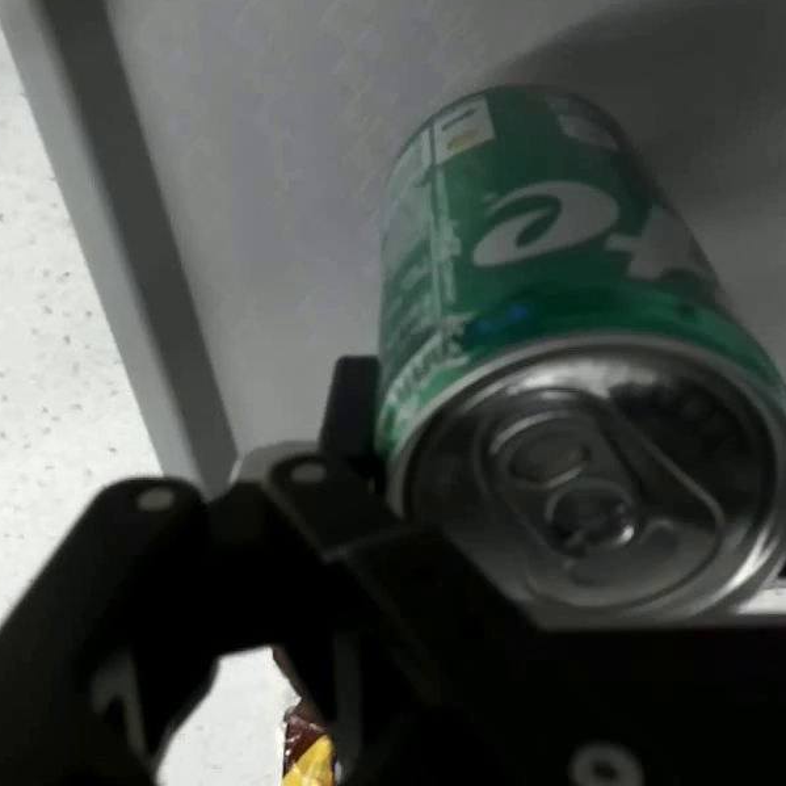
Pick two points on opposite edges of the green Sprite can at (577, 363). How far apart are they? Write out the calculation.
Physical size ≈ 5.5 cm
Edges: (388, 482), (715, 278)
Size in pixels = √((715 − 388)² + (482 − 278)²) = 385 px
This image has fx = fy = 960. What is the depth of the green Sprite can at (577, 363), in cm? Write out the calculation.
Depth = focal length × physical size / size in pixels = 960 × 5.5 / 385 = 13.7 cm
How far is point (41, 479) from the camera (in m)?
0.323
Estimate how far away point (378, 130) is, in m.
0.246
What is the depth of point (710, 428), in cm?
12.7
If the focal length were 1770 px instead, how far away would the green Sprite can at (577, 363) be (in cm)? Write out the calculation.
Depth = focal length × physical size / size in pixels = 1770 × 5.5 / 385 = 25.3 cm
